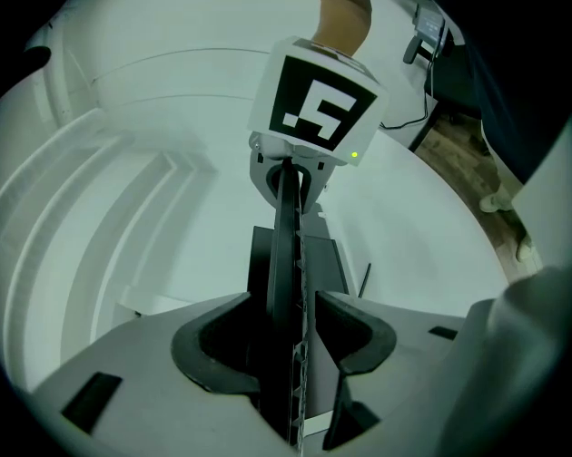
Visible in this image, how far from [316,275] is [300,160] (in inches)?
16.81

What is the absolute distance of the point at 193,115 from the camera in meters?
0.652

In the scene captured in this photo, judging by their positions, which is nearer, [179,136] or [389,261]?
[389,261]

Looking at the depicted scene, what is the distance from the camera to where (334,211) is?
2.797ft

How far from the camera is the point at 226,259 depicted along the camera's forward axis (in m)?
0.631

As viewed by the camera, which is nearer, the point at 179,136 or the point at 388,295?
the point at 388,295

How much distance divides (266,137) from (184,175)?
113.9 cm

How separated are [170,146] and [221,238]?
34.28 inches

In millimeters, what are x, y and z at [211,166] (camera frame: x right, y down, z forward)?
(-581, -484, 938)

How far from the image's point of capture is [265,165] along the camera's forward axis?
0.152m

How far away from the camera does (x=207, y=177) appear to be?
0.929 meters

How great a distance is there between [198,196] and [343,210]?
0.917m

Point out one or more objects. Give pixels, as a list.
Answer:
- keyboard (288, 250)

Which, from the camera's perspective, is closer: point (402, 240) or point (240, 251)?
point (402, 240)

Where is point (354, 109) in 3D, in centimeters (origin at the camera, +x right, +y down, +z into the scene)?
(4.1, -7.2, 6.2)

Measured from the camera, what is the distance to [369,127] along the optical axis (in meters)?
0.071

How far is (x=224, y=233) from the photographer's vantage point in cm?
70.7

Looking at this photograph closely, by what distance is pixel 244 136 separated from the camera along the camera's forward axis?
31.86 inches
